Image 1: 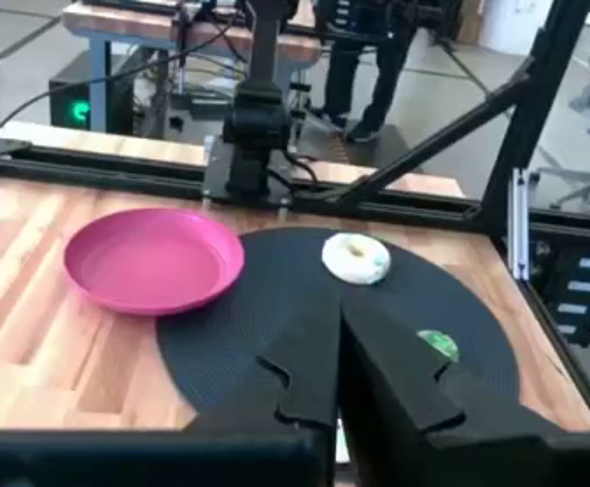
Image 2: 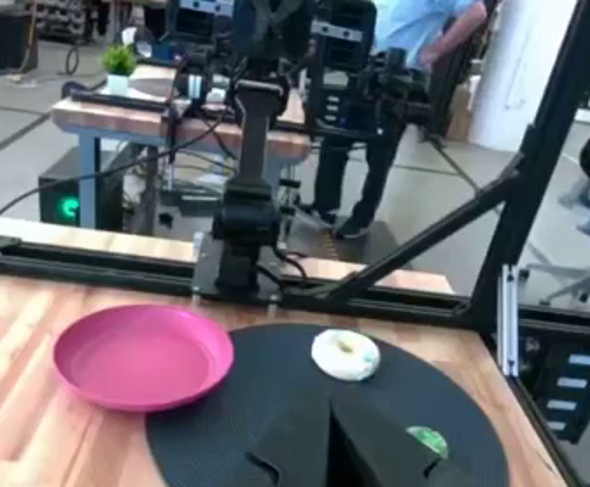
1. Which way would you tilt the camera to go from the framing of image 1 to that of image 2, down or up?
up
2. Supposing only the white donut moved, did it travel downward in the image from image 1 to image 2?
yes
